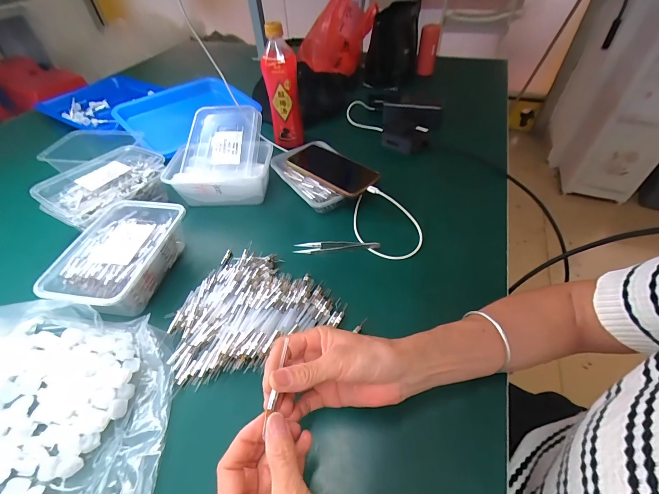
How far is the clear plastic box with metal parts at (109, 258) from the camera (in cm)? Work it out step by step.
Edges: (34, 294), (184, 208)
True size parallel to the image plane ~ 23.4 cm
Size in the image = sqrt((184 - 34)**2 + (294 - 208)**2) = 173 px
Focal length ~ 310 px
Depth = focal length * true size / size in the image = 310 * 23.4 / 173 = 41.9 cm
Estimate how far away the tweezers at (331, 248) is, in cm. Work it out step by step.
Edges: (295, 249), (379, 243)
True size parallel to the image plane ~ 12.3 cm
Size in the image = sqrt((379 - 295)**2 + (249 - 243)**2) = 84 px
Depth = focal length * true size / size in the image = 310 * 12.3 / 84 = 45.4 cm
